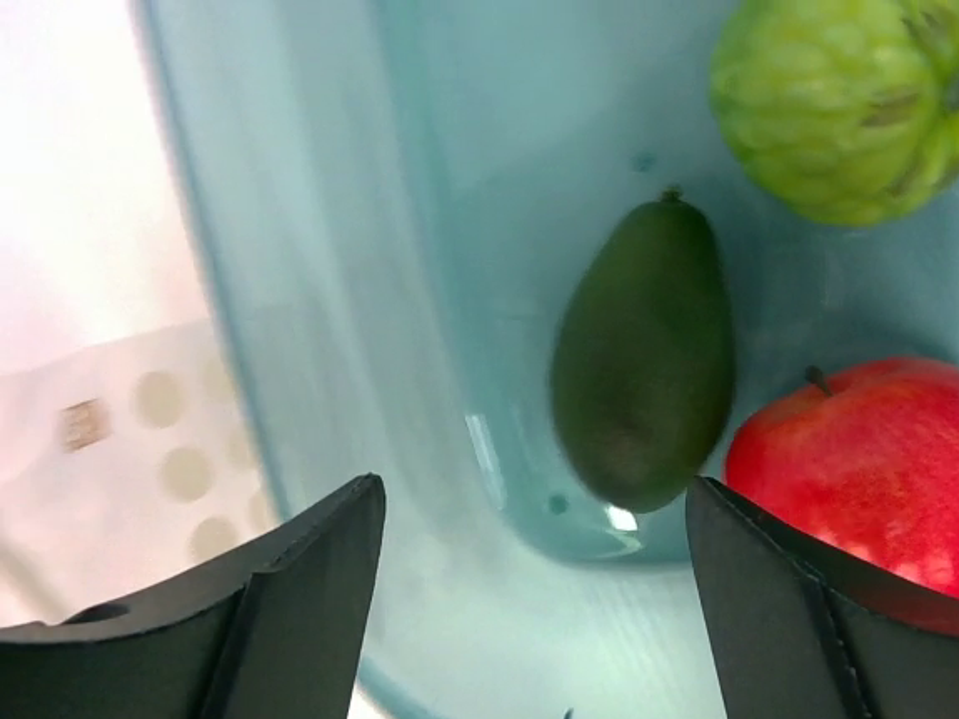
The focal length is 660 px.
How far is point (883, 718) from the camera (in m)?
0.066
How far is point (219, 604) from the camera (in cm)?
7.8
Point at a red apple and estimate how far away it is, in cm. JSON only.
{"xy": [898, 459], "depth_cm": 15.3}
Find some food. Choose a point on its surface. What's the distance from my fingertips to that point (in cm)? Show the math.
Where the fingertips would meet: at (532, 492), depth ≈ 14.9 cm
Food: at (642, 359), depth ≈ 18.3 cm
Forward = object depth - fingertip depth = 18.3 - 14.9 = 3.4 cm
Right of the fingertips ≈ 3.0 cm
Down from the fingertips ≈ -3.3 cm
Total distance = sqrt(forward^2 + right^2 + down^2) = sqrt(3.4^2 + 3.0^2 + (-3.3)^2) = 5.6 cm
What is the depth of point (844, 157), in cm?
15.2
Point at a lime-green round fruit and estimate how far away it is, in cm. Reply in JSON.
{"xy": [854, 107], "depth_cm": 14.5}
